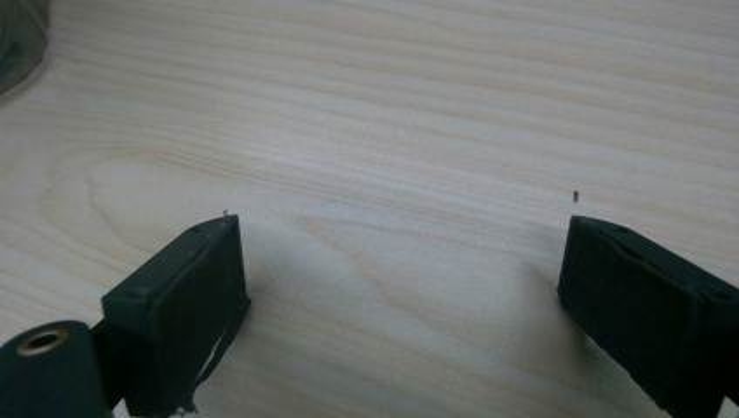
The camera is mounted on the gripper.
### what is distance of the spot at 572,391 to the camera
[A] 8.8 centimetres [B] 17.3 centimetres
[A]

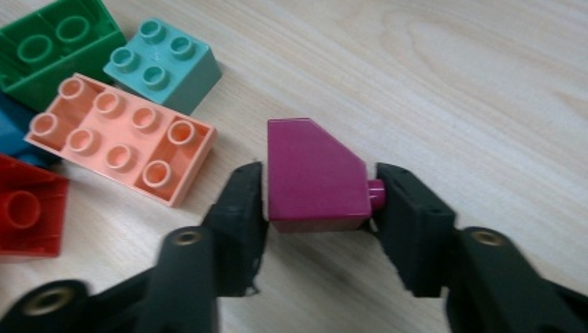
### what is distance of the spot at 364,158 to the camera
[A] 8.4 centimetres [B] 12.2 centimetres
[B]

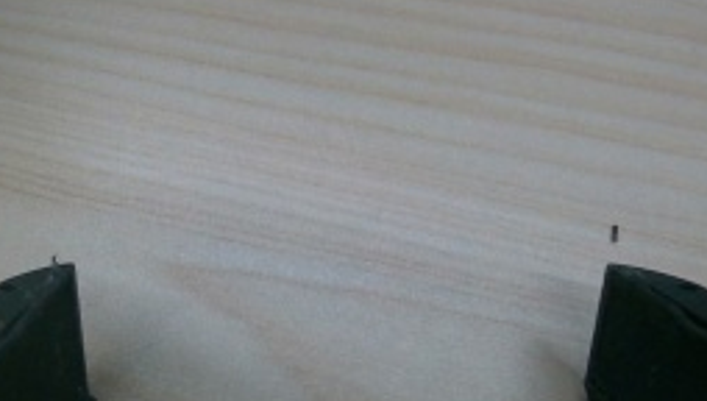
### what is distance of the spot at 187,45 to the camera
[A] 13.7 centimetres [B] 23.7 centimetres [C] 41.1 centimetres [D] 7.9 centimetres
[A]

